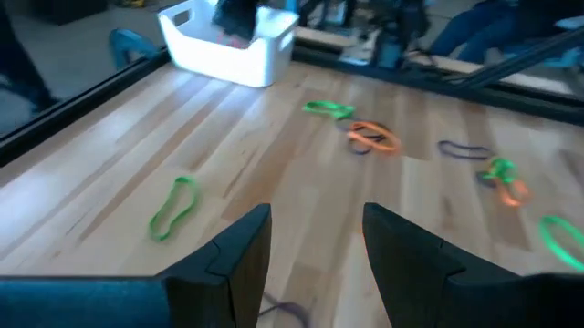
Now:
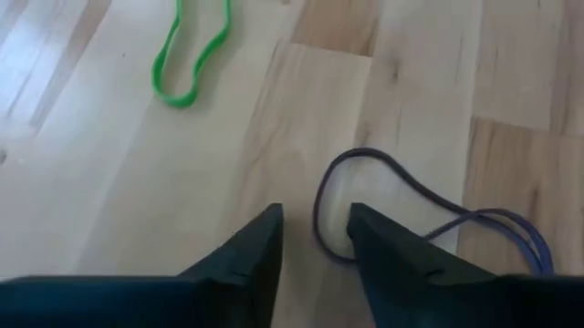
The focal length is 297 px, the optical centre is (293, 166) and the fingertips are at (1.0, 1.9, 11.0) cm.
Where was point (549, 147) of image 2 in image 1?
[325, 281]
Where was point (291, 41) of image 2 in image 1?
[221, 217]
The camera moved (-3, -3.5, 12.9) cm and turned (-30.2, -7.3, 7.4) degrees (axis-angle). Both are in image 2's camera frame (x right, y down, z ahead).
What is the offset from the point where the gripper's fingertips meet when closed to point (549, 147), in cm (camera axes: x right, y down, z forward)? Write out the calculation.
Same point in image 1: (325, 281)
Lens distortion: small
Without the rotation = (325, 281) rotated by (30.2, 7.3, -7.4) degrees = (366, 112)
Shift in x = 366 - 549 = -183 px
Pixels from centre = 366 - 293 = 73 px
Depth = (focal length * move right - pixels from centre * move ahead) / shift = (297 * (-3) - 73 * 12.9) / (-183) = (-891 - 941.7) / (-183) = -1832.7 / (-183) = 10.0 cm
Right of the camera ≈ 8.8 cm
Down from the camera ≈ -0.7 cm
From the fingertips = (right, down, depth) - fingertips = (8.8, -0.7, 10.0) - (1.0, 1.9, 11.0) = (7.8, -2.6, -1.0) cm
Would closing now pinch that exact spot? no
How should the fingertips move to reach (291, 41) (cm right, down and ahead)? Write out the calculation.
Same point in image 1: (221, 217)
Lens distortion: small
Without the rotation = (221, 217) rotated by (30.2, 7.3, -7.4) degrees = (255, 63)
Shift in x = 255 - 291 = -36 px
Pixels from centre = 255 - 293 = -38 px
Depth = (focal length * move right - pixels from centre * move ahead) / shift = (297 * (-3) - (-38) * 12.9) / (-36) = (-891 - (-490.2)) / (-36) = -400.8 / (-36) = 11.1 cm
Right of the camera = (x - centre x) * depth / focal length = (291 - 293) * 11.1 / 297 = -0.1 cm
Down from the camera = (y - centre y) * depth / focal length = (41 - 166) * 11.1 / 297 = -4.7 cm
From the fingertips = (right, down, depth) - fingertips = (-0.1, -4.7, 11.1) - (1.0, 1.9, 11.0) = (-1.1, -6.6, 0.1) cm
Would closing now pinch that exact spot? no
